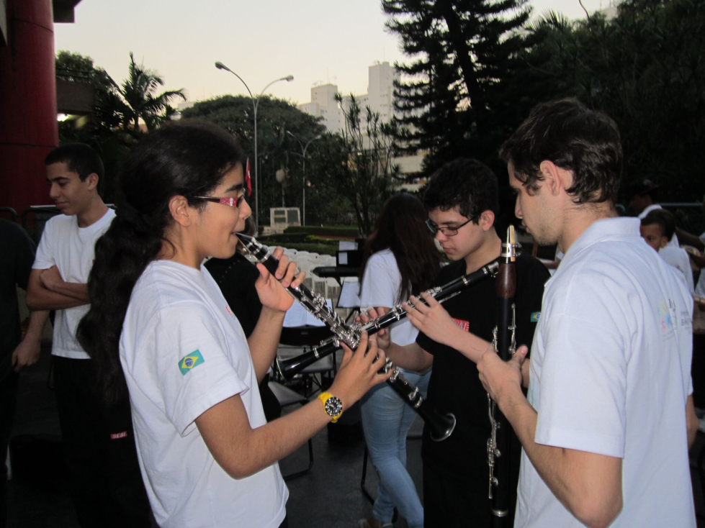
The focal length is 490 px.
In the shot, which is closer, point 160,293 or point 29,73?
point 160,293

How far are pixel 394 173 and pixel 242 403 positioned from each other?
42.4 feet

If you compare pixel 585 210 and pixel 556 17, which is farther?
pixel 556 17

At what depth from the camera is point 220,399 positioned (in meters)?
1.20

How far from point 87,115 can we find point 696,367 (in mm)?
17850

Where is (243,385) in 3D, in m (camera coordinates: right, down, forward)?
(-0.27, 0.31, 1.24)

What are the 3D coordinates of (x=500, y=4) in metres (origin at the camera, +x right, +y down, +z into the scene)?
(5.99, -10.53, 19.92)

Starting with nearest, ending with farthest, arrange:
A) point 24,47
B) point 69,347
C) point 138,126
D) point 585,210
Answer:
1. point 585,210
2. point 69,347
3. point 24,47
4. point 138,126

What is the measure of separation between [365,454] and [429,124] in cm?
1928

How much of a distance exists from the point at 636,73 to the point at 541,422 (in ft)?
52.5

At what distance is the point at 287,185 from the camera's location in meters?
48.5

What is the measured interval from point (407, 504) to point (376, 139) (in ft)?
37.9

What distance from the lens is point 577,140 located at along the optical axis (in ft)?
4.15

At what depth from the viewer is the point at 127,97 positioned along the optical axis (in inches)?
911

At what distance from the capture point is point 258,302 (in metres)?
2.64

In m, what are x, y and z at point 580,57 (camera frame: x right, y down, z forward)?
(7.49, -6.79, 16.11)

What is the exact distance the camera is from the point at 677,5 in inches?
583

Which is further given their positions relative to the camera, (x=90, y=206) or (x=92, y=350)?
(x=90, y=206)

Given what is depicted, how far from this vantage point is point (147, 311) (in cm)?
129

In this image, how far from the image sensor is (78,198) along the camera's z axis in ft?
9.87

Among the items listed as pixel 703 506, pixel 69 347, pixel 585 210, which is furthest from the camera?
pixel 703 506

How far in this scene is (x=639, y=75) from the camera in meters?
14.0

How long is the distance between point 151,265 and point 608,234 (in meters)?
1.23
